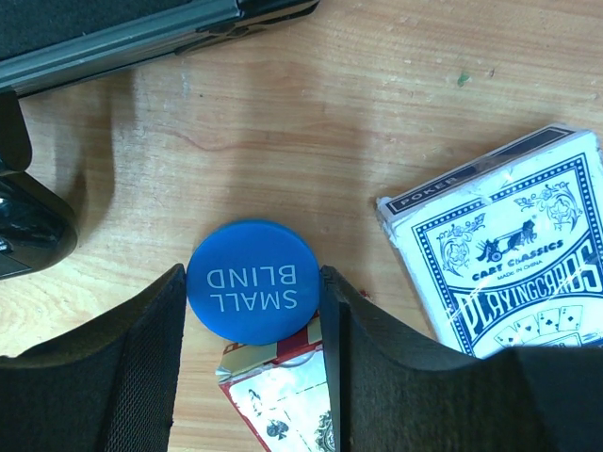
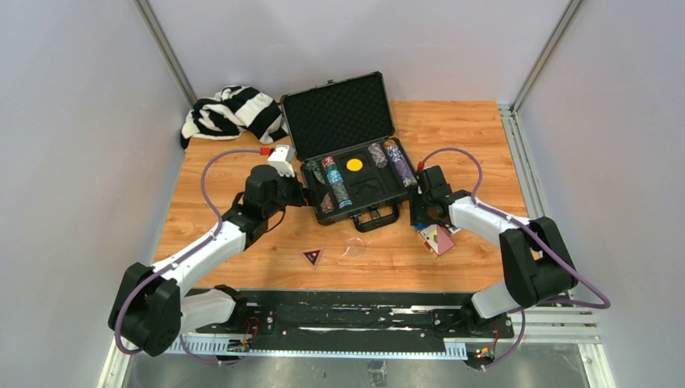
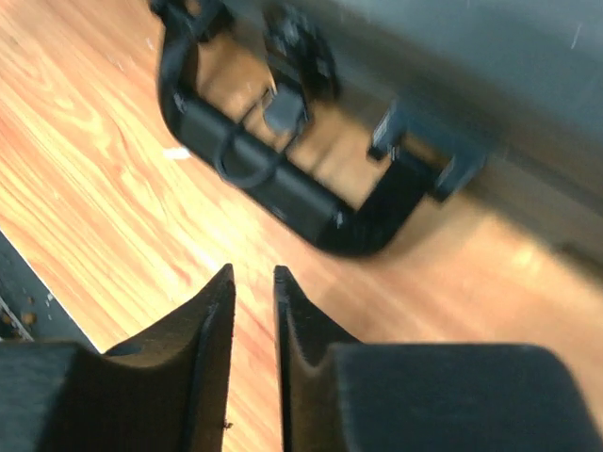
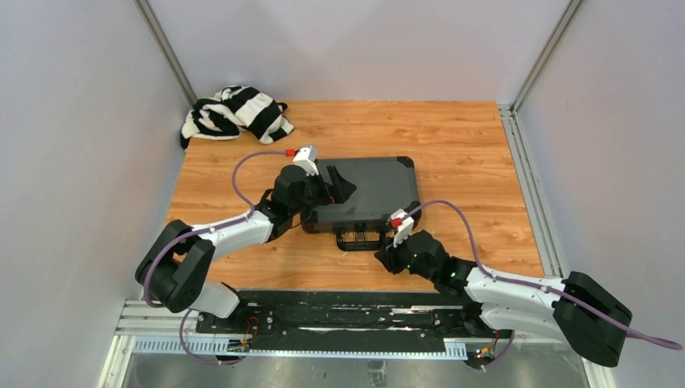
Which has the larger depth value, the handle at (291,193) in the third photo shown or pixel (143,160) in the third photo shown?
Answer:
pixel (143,160) in the third photo shown
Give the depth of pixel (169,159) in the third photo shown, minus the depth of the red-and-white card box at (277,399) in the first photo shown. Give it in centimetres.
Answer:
5.8 centimeters
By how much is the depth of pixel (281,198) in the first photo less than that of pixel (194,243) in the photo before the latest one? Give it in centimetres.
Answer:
5.3 centimeters
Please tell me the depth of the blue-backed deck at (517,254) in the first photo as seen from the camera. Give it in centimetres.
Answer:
13.9 centimeters
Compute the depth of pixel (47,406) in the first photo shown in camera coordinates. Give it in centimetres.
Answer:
5.0 centimeters
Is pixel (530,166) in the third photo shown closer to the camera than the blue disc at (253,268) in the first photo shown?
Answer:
yep
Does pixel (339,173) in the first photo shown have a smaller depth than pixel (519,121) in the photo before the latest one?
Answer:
nope
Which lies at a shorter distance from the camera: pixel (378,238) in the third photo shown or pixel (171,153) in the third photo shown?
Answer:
pixel (378,238) in the third photo shown
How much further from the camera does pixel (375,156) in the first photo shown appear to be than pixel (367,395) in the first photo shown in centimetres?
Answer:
7.4 centimeters
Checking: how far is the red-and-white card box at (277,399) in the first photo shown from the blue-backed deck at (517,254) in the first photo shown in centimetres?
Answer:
10.0 centimeters
